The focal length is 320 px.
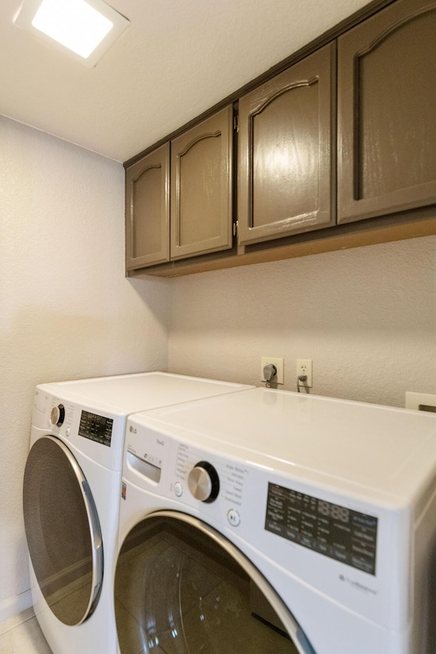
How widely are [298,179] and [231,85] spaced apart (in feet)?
1.62

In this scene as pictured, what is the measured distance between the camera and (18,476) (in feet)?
4.53

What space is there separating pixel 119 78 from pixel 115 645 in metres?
1.76

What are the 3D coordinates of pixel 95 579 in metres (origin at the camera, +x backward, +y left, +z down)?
(-0.85, 0.33, 0.68)

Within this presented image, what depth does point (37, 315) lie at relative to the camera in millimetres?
1446

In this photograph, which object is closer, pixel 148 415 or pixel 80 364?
pixel 148 415

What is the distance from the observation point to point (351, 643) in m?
0.43

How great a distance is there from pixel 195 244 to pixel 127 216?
608mm

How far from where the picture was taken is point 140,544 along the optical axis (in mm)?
768

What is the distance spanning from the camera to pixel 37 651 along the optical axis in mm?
1195

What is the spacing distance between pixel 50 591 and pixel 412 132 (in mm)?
1810

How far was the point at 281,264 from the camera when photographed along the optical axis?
1432 mm

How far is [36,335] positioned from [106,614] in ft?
3.57

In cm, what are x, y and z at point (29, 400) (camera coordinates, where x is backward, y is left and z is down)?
(-142, 86, 33)

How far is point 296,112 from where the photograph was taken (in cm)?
105

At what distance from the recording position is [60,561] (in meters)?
1.05

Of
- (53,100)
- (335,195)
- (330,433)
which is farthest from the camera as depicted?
(53,100)

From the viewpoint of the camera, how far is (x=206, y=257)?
1.35 meters

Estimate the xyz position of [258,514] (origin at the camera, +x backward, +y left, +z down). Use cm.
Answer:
(-54, -7, 31)

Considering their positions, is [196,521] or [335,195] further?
[335,195]

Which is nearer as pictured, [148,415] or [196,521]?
[196,521]

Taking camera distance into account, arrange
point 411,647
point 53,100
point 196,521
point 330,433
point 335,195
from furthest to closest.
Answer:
point 53,100 → point 335,195 → point 330,433 → point 196,521 → point 411,647

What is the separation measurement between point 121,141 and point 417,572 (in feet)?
5.94
